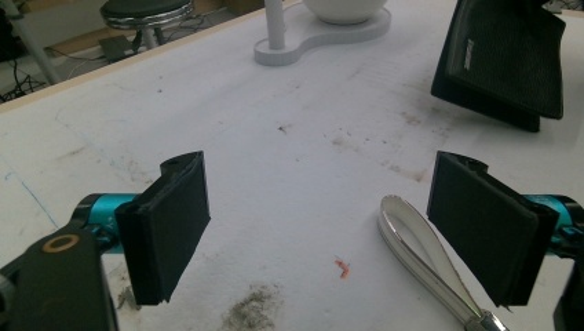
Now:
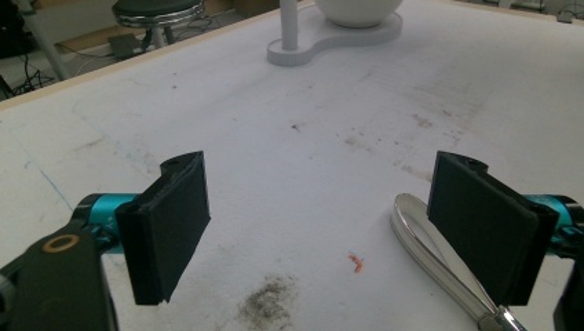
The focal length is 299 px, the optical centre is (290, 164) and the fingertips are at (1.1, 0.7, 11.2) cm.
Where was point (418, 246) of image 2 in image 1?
[404, 249]
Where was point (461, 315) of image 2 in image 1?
[449, 319]
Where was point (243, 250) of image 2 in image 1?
[227, 258]
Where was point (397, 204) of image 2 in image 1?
[383, 207]
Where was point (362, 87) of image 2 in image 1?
[350, 85]
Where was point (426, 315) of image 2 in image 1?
[413, 320]
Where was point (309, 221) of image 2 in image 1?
[295, 226]
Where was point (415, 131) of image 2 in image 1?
[403, 130]
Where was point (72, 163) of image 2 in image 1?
[54, 173]
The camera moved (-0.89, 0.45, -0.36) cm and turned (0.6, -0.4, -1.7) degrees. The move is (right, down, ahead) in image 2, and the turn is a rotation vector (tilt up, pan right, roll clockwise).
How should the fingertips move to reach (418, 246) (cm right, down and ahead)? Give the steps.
In image 1: (404, 249)
Lens distortion: small
With the camera's turn undone = (404, 249) rotated by (-0.6, 0.4, 1.7) degrees = (404, 256)
Disparity in x = 404 − 418 = -14 px
Pixels from centre = 404 − 290 = 114 px
Depth = (focal length × move right − pixels from centre × move ahead) ÷ disparity = (299 × (-0.89) − 114 × (-0.36)) ÷ (-14) = (-266.11 − (-41.04)) ÷ (-14) = -225.07 ÷ (-14) = 16.1 cm
Right of the camera = (x − centre x) × depth ÷ focal length = (418 − 290) × 16.1 ÷ 299 = 6.9 cm
Down from the camera = (y − centre y) × depth ÷ focal length = (246 − 164) × 16.1 ÷ 299 = 4.4 cm
Offset = (right, down, depth) − fingertips = (6.9, 4.4, 16.1) − (1.1, 0.7, 11.2) = (5.8, 3.7, 4.9) cm
Between the fingers? no
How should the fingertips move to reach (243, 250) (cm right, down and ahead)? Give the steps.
In image 1: (227, 258)
Lens distortion: small
With the camera's turn undone = (227, 258) rotated by (-0.6, 0.4, 1.7) degrees = (226, 259)
Disparity in x = 226 − 243 = -17 px
Pixels from centre = 226 − 290 = -64 px
Depth = (focal length × move right − pixels from centre × move ahead) ÷ disparity = (299 × (-0.89) − (-64) × (-0.36)) ÷ (-17) = (-266.11 − 23.04) ÷ (-17) = -289.15 ÷ (-17) = 17.0 cm
Right of the camera = (x − centre x) × depth ÷ focal length = (243 − 290) × 17.0 ÷ 299 = -2.7 cm
Down from the camera = (y − centre y) × depth ÷ focal length = (250 − 164) × 17.0 ÷ 299 = 4.9 cm
Offset = (right, down, depth) − fingertips = (-2.7, 4.9, 17.0) − (1.1, 0.7, 11.2) = (-3.8, 4.2, 5.8) cm
Between the fingers? no
